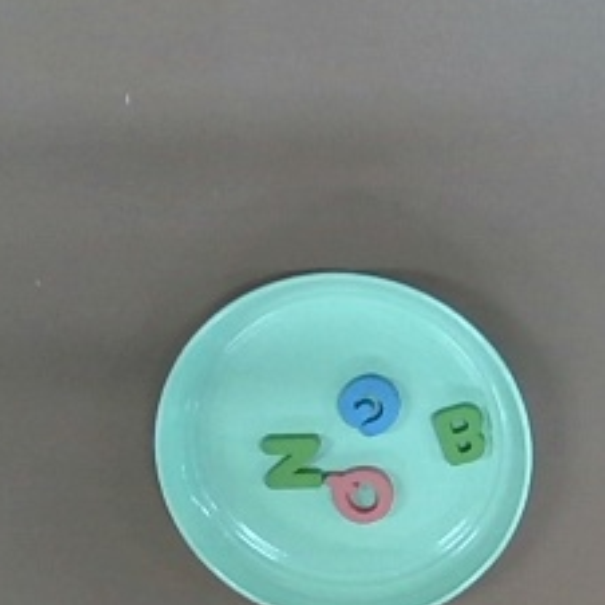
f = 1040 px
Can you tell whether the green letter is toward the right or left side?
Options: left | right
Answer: right
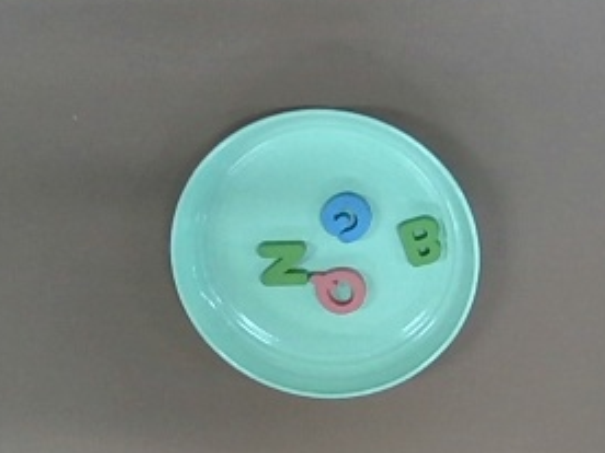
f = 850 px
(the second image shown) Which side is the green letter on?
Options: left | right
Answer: right
